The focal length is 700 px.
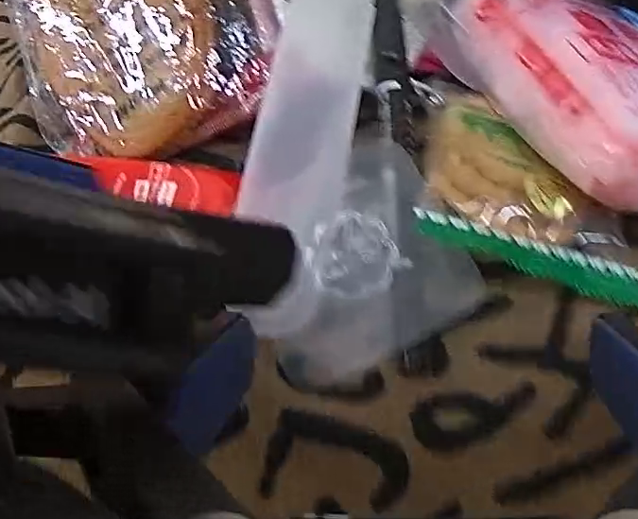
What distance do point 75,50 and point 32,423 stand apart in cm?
19.8

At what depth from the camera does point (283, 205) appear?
0.652ft

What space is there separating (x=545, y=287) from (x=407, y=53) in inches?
3.82

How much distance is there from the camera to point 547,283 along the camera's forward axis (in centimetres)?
18.7

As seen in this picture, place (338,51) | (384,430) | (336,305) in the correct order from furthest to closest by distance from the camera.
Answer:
(338,51), (336,305), (384,430)

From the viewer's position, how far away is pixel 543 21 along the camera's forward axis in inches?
7.32

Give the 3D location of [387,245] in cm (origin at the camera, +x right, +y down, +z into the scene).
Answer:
(1.9, -0.4, 19.0)

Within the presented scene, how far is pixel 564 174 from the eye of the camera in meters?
0.17

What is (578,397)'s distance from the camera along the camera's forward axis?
0.533 ft

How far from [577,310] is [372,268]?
0.06 metres

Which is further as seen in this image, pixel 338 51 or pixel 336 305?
pixel 338 51

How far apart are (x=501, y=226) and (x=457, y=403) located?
46mm

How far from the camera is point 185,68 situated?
0.766 feet

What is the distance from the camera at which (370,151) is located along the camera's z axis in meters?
0.20

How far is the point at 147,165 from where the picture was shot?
0.23 m

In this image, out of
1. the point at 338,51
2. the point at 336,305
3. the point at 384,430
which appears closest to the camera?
the point at 384,430

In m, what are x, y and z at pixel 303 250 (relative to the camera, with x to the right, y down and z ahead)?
(-0.004, -0.003, 0.192)

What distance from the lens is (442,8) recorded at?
21.9cm

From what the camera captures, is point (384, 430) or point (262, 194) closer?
point (384, 430)

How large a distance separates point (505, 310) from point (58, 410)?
0.13m

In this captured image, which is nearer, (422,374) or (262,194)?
(422,374)

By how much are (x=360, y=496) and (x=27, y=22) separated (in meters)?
0.22

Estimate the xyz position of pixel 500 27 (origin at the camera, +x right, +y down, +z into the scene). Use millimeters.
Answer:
(53, -68, 196)
